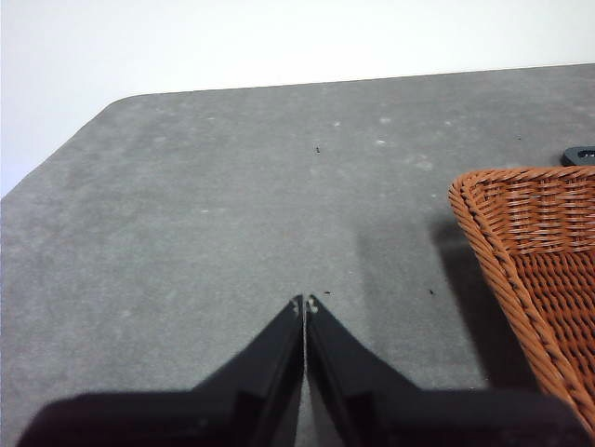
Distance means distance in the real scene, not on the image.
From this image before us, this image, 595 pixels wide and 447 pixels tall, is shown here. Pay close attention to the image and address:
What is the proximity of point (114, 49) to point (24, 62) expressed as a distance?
157 millimetres

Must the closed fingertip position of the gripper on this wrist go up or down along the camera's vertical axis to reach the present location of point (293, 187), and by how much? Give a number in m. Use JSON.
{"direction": "up", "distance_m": 0.065}

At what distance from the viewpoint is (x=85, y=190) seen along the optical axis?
0.463 m

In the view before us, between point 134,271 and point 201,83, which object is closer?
point 134,271

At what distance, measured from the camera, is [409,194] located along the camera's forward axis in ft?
1.349

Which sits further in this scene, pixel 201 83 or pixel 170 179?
pixel 201 83

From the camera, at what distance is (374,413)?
5.3cm

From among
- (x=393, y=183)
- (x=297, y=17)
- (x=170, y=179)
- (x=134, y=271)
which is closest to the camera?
(x=134, y=271)

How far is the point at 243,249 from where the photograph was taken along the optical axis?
355 mm

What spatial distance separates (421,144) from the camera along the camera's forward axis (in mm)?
504

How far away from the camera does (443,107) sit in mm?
600

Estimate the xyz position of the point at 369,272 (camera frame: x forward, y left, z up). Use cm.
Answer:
(32.1, -4.9, -3.7)

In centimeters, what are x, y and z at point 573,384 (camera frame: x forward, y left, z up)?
(17.6, -11.1, -6.6)

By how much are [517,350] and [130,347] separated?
0.242 metres

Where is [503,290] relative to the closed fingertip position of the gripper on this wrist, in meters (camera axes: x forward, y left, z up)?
(0.087, -0.103, -0.007)

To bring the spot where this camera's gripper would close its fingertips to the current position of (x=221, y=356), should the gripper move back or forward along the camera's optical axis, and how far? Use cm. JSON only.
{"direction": "forward", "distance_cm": 13.3}

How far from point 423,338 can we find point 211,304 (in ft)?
0.484

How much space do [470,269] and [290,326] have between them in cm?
24.6

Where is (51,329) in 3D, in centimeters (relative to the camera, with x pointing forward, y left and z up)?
(29.5, 17.6, -7.3)

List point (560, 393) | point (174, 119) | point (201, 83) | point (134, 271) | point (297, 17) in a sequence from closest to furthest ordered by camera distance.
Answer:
point (560, 393), point (134, 271), point (174, 119), point (297, 17), point (201, 83)

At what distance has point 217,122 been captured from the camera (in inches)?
24.08

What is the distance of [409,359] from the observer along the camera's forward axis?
25.4cm

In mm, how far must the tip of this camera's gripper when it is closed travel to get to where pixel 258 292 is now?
182

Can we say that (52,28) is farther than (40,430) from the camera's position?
Yes

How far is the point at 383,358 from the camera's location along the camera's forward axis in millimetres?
255

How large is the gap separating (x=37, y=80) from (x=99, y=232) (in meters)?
0.494

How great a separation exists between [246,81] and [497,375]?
0.631 meters
